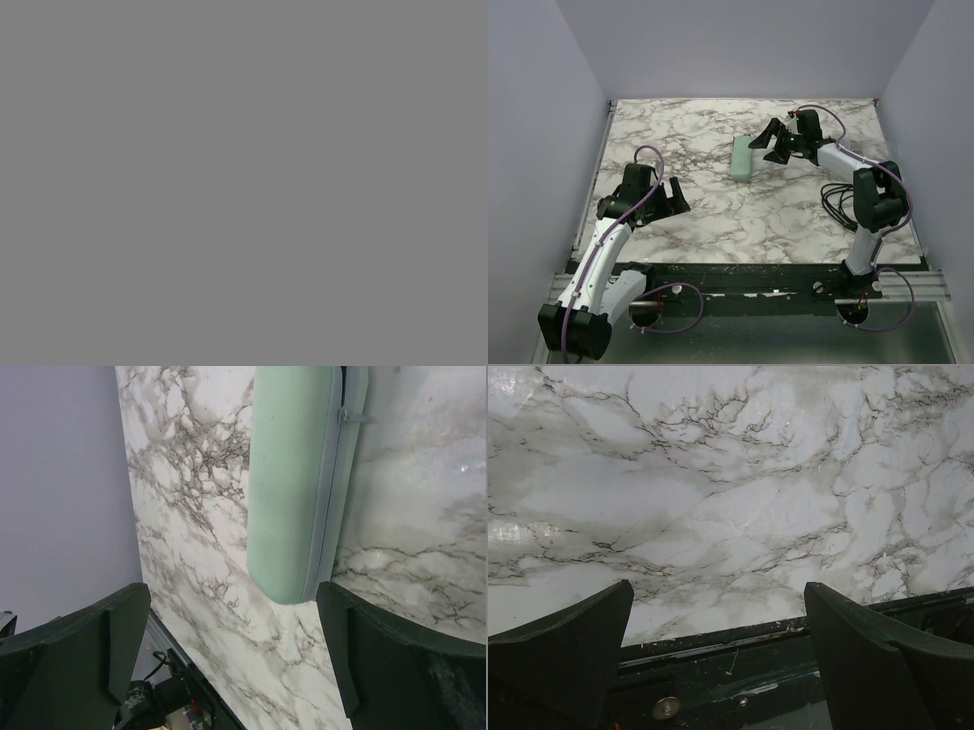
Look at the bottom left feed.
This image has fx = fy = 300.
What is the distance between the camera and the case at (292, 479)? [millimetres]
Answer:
Around 185mm.
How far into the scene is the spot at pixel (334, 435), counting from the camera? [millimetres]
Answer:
Around 170mm.
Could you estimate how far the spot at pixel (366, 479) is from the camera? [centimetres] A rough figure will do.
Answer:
Around 20cm.
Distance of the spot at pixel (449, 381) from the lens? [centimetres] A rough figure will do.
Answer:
Around 15cm.
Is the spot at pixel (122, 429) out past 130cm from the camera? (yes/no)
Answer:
No.
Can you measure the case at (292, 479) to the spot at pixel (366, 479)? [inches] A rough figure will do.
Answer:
Around 2in.
